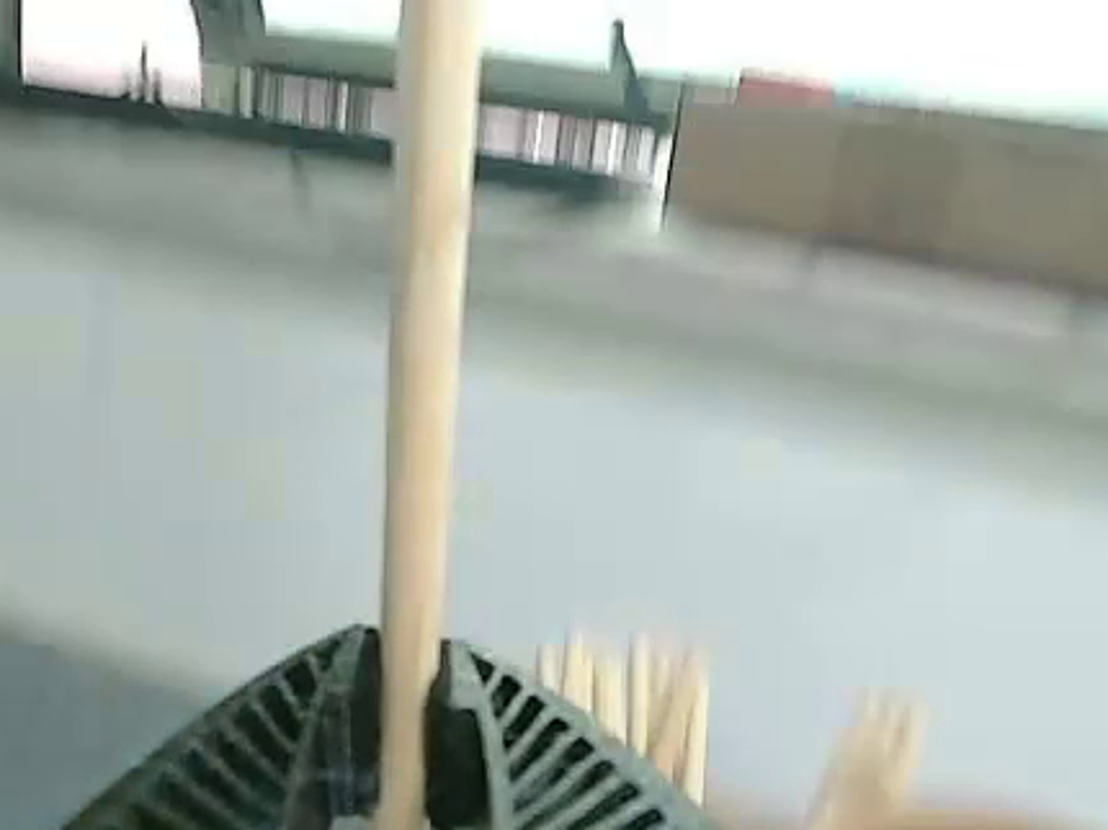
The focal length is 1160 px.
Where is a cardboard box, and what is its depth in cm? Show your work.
Position in the image: (1088, 212)
Edges: (947, 263), (966, 115)
Apparent span = √((966 - 947)² + (263 - 115)²) = 149 px
Real span ≈ 4.7 cm
Distance from the camera = focal length × real span / apparent span = 1160 × 4.7 / 149 = 36.6 cm
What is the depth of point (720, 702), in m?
0.488
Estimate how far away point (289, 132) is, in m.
0.476
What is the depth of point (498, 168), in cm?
45.2
